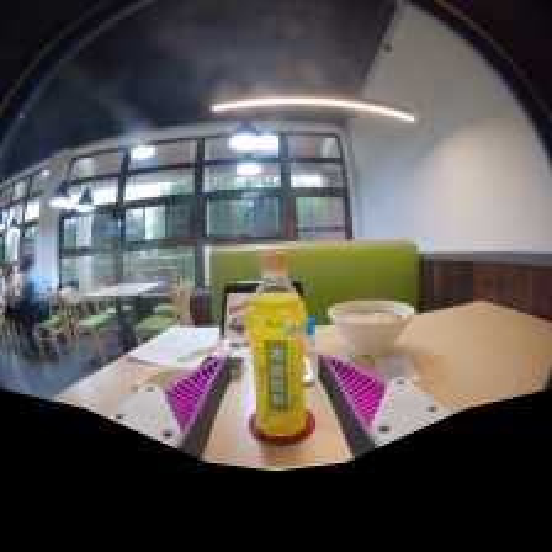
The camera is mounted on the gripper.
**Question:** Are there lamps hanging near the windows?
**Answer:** Yes, several lamps hang near the windows.

**Question:** Please compute the straight-line distance between the round red coaster near (279, 442) and the spot at pixel (388, 277). Answer in metres.
**Answer:** 1.24

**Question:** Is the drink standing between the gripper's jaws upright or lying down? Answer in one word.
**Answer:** Upright

**Question:** Need to know the nearer one: the white bowl near (370, 324) or the spot at pixel (247, 200).
**Answer:** white bowl near (370, 324)

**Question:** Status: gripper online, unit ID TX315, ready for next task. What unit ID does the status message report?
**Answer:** The reported unit ID is TX315.

**Question:** Which sits in front relative to the camera, the green booth seat near (333, 267) or the round red coaster near (279, 442)?
**Answer:** round red coaster

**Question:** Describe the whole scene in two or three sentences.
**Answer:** A gripper with purple ribbed fingers is positioned around a bottle of yellow drink on a light wooden table in what looks like a restaurant. A white bowl, some papers and other small items are also on the table, with a green padded seat behind it. Large windows, hanging lamps and more tables and chairs fill the background.

**Question:** Is the spot at pixel (149, 262) nearer to the camera than the spot at pixel (388, 277), or the other way round?
**Answer:** spot at pixel (388, 277)

